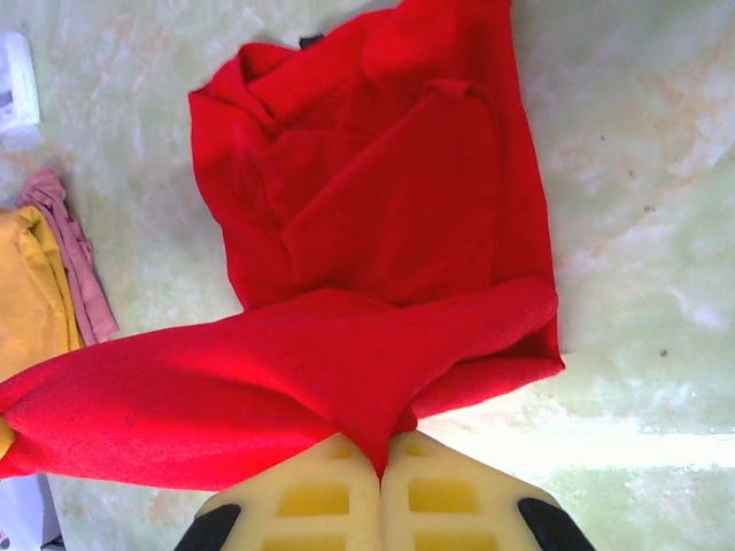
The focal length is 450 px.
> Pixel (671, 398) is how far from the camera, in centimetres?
22.1
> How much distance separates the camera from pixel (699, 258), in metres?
0.207
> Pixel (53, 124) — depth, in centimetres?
48.6
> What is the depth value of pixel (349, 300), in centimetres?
27.8
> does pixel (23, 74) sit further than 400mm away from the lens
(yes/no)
Yes.
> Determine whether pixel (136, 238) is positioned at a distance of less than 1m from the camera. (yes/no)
Yes.
